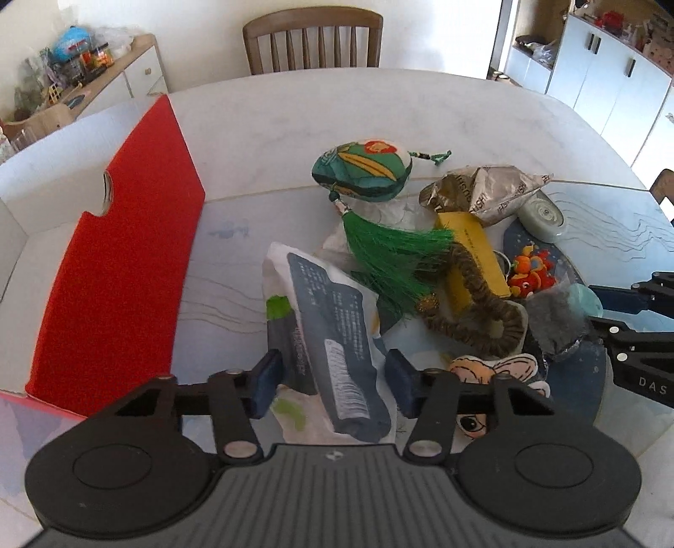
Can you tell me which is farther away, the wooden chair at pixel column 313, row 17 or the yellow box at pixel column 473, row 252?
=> the wooden chair
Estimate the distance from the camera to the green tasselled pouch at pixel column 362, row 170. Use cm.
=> approximately 19.0 cm
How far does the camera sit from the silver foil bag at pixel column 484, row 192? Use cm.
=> approximately 19.5 cm
